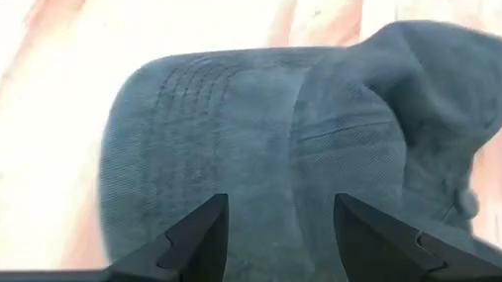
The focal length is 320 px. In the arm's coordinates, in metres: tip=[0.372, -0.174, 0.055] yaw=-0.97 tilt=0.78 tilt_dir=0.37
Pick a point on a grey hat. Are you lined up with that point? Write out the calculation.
Grey hat: pixel (281, 127)
Going straight down, the gripper lands at: (267, 223)
Offset right in the picture ≈ 0.005 m
Offset up in the picture ≈ 0.039 m
Picture right, in the arm's axes = (cos(yaw), sin(yaw)) = (cos(-0.97), sin(-0.97)) = (0.565, -0.825)
Picture up, in the arm's axes = (-sin(yaw), cos(yaw)) = (0.825, 0.565)
Move = offset right × picture right + offset up × picture up = 0.005 × (0.565, -0.825) + 0.039 × (0.825, 0.565) = (0.035, 0.018) m
Target = tip + move = (0.372, -0.174) + (0.035, 0.018) = (0.407, -0.156) m
Distance to move = √(0.035² + 0.018²) = 0.039 m
Lined up (within 0.02 m)? 0.039 ≥ 0.02, so no
